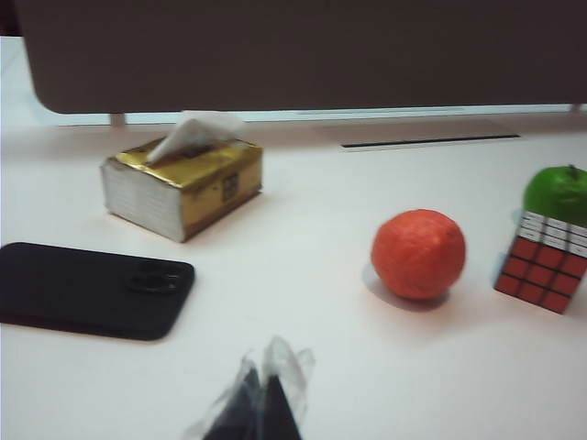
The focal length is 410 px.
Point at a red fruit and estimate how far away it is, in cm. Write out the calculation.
Location: (418, 254)
Edge pixels: (371, 255), (465, 255)
Span in the image = 465 - 371 = 94 px
Actual span ~ 7.2 cm
Depth = focal length * actual span / span in the image = 410 * 7.2 / 94 = 31.4 cm
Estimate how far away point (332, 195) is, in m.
0.50
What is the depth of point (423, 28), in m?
0.71
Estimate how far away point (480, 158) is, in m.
0.66
